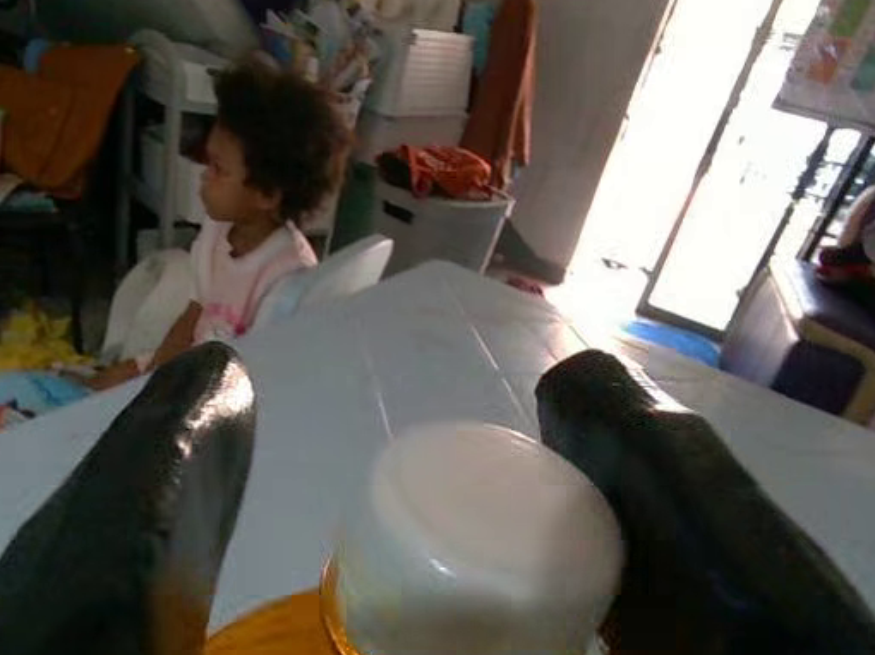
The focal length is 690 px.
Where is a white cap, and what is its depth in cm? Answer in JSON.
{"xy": [474, 570], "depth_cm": 6.4}
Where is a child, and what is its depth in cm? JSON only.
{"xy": [275, 150], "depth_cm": 94.4}
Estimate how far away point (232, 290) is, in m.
1.076
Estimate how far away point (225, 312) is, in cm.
108.7
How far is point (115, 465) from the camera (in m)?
0.067
